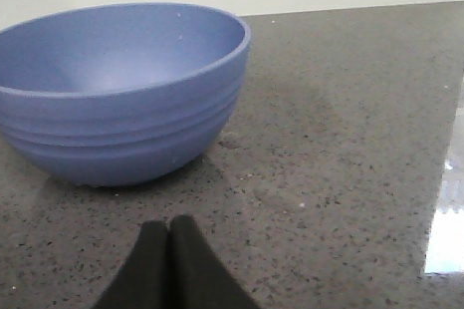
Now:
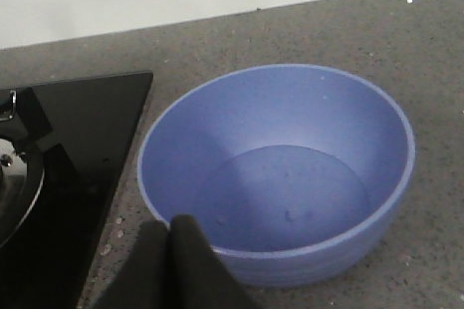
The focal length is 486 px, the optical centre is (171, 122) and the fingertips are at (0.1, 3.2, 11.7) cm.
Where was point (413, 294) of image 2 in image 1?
[250, 199]
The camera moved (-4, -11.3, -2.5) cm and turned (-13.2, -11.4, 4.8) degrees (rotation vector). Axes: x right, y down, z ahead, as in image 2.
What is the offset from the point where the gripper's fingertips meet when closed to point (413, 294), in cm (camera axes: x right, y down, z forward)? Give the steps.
Same point in image 1: (250, 199)
Lens distortion: small
Without the rotation = (250, 199) rotated by (13.2, 11.4, -4.8) degrees = (355, 76)
Disparity in y = 76 − 294 = -218 px
Pixels from centre = 76 − 122 = -46 px
Depth = (focal length × move down − pixels from centre × move ahead) / disparity = (486 × (-11.3) − (-46) × (-2.5)) / (-218) = (-5491.8 − 115) / (-218) = -5606.8 / (-218) = 25.7 cm
Right of the camera = (x − centre x) × depth / focal length = (413 − 171) × 25.7 / 486 = 12.8 cm
Down from the camera = (y − centre y) × depth / focal length = (294 − 122) × 25.7 / 486 = 9.1 cm
Offset = (right, down, depth) − fingertips = (12.8, 9.1, 25.7) − (0.1, 3.2, 11.7) = (12.7, 5.9, 14.0) cm
If I closed now, would that point be between the fingertips? no
